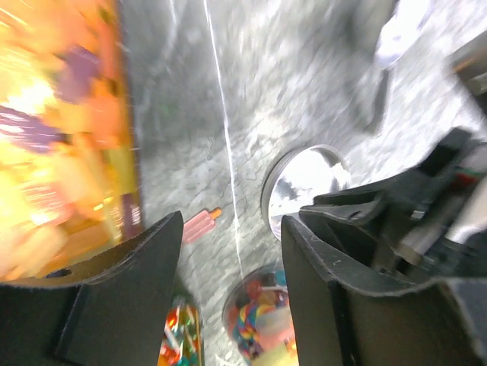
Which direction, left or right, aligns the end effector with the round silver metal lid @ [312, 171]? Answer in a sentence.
To bring the tool in line with the round silver metal lid @ [312, 171], nudge it right.
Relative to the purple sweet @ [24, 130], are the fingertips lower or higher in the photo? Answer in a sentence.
In the photo, the fingertips appear lower than the purple sweet @ [24, 130].
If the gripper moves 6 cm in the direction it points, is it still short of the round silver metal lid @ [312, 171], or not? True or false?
true
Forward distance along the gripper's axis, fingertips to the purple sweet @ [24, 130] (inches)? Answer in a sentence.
The forward offset of the purple sweet @ [24, 130] from the gripper's fingertips along the approach axis is 1.0 in.
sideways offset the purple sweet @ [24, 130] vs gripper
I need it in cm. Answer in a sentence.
The sideways correction needed to align the end effector with the purple sweet @ [24, 130] is 9.8 cm to the left.
